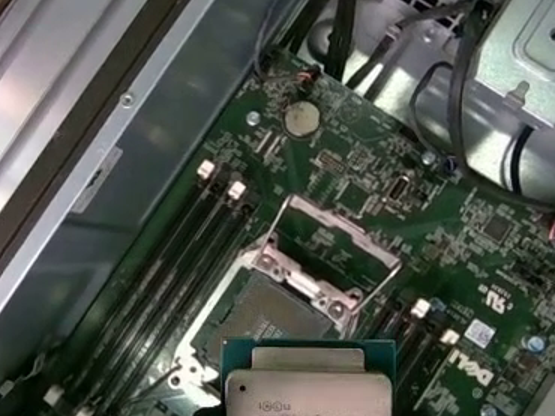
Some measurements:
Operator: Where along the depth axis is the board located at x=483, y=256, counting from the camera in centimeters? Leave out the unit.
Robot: 33.2
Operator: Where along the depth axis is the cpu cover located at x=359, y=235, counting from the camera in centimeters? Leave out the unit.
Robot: 30.2
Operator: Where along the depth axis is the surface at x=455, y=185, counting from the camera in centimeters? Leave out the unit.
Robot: 33.4
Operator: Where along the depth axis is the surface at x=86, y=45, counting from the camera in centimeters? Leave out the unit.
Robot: 36.7
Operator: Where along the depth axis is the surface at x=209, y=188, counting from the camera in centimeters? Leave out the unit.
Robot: 32.7
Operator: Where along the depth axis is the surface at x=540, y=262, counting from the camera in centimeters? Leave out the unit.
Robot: 33.1
